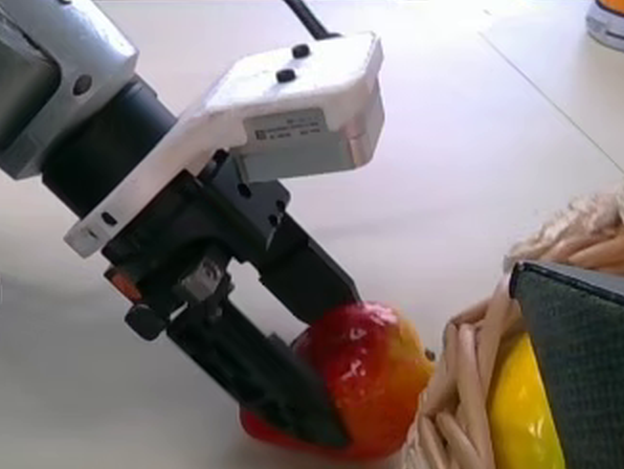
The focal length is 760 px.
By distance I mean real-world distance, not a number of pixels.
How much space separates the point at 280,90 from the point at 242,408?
116 mm

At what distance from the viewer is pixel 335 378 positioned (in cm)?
25.5

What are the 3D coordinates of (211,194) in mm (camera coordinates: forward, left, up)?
(221, 30, 12)

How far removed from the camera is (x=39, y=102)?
0.21m

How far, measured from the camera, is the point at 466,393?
7.26 inches

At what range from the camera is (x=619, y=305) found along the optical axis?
0.08m

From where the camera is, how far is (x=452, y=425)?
17.6 centimetres

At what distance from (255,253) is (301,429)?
62 mm

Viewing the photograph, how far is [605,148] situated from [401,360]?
317 mm

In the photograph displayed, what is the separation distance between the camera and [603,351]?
0.284 feet

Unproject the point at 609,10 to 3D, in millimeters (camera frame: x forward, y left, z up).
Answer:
(657, -237, 181)

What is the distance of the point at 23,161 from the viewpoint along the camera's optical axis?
0.733ft

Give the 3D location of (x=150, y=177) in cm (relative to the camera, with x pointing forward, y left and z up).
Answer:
(21.1, 4.6, 1.6)

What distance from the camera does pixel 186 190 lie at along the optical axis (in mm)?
218

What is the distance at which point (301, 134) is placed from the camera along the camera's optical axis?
208 millimetres

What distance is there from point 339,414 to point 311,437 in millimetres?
12
